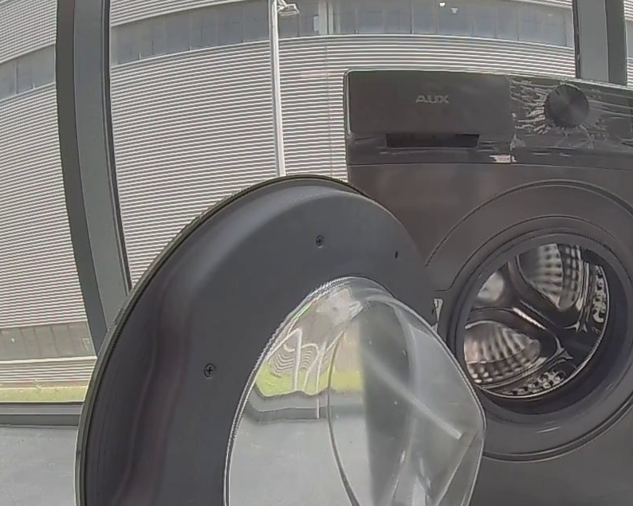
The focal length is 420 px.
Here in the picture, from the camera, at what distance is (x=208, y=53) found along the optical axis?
116.7 cm

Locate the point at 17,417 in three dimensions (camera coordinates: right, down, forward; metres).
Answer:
(-1.158, 0.566, 1.342)

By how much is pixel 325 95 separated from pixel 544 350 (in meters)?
0.883

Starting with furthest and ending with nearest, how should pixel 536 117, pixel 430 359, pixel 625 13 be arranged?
pixel 625 13, pixel 536 117, pixel 430 359

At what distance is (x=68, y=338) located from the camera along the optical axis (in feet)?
4.383

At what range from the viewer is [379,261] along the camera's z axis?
1.253ft

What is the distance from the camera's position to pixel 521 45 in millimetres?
1078

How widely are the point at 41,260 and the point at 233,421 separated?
4.495ft

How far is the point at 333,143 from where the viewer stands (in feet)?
3.841

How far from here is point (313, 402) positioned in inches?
11.65

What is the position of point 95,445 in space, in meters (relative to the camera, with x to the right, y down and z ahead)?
(-0.128, 0.102, 0.206)

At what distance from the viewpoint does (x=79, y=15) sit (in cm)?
104.4

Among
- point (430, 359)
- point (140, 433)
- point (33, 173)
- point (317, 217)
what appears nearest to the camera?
point (140, 433)

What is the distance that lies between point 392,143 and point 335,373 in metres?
0.321

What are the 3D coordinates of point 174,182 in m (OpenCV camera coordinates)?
(-0.423, -0.215, 1.233)

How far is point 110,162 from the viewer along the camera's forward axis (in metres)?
1.220

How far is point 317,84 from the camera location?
1.149m

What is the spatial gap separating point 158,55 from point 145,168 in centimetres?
33.5

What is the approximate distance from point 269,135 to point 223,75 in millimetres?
223

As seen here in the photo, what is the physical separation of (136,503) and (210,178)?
3.617ft

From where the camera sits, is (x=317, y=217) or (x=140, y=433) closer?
(x=140, y=433)

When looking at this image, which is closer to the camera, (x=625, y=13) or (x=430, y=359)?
(x=430, y=359)

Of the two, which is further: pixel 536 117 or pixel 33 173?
pixel 33 173
